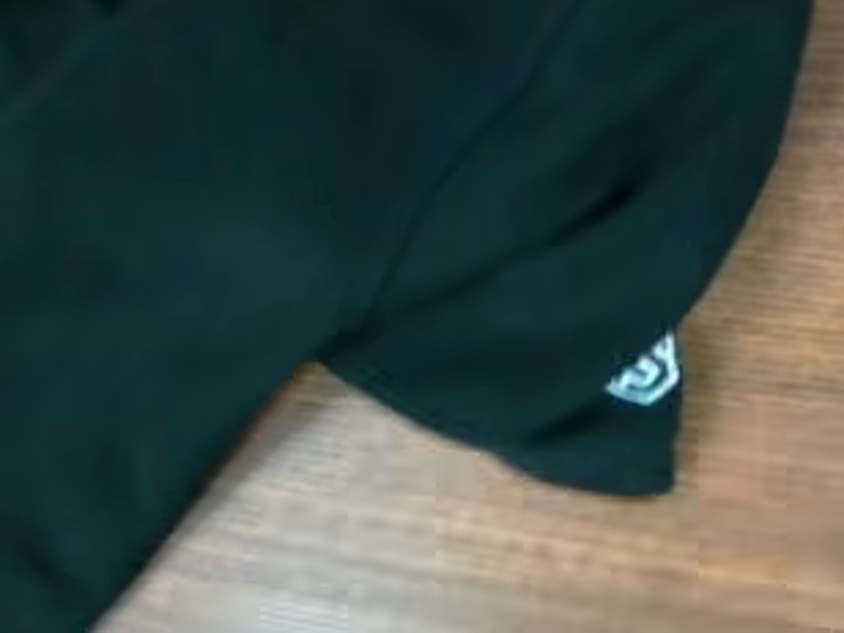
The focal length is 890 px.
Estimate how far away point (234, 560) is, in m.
0.23
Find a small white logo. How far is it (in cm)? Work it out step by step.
Pixel: (648, 376)
Edge pixels: (625, 399), (675, 357)
Size in pixels = sqrt((675 - 625)**2 + (399 - 357)**2) = 65 px
Physical size ~ 1.4 cm
Distance = focal length * physical size / size in pixels = 890 * 1.4 / 65 = 19.2 cm
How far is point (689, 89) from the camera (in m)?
0.19
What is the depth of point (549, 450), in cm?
20.6
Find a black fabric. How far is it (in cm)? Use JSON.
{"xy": [113, 146], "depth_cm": 21.7}
